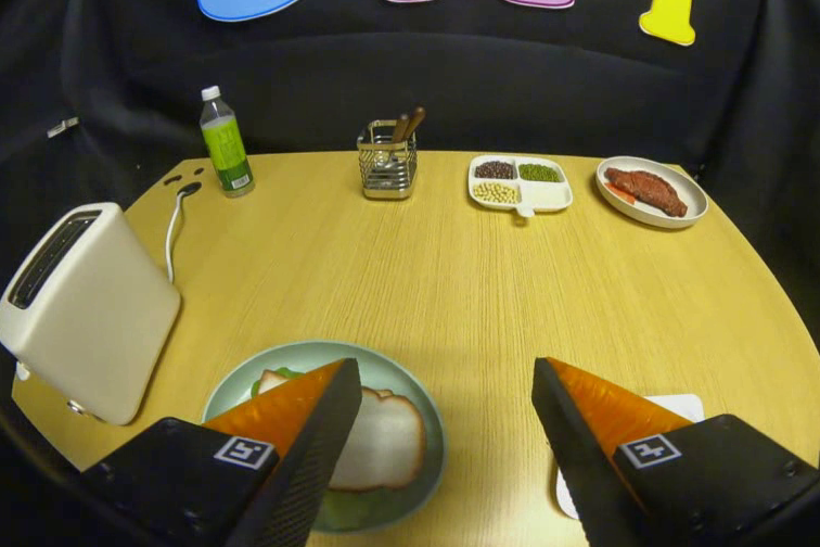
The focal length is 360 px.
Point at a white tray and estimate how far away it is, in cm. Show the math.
Location: (548, 196)
Edges: (466, 183), (570, 189)
Size in the image = sqrt((570 - 466)^2 + (189 - 183)^2) = 104 px
True size: about 16.1 cm
Distance = focal length * true size / size in the image = 360 * 16.1 / 104 = 55.7 cm
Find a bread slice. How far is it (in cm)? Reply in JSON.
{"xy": [364, 460], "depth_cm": 18.8}
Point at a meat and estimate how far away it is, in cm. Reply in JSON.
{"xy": [640, 183], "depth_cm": 51.3}
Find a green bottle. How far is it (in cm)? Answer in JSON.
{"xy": [215, 121], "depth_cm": 45.0}
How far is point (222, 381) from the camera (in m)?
0.223
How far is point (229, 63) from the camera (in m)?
0.550
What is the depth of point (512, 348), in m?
0.312
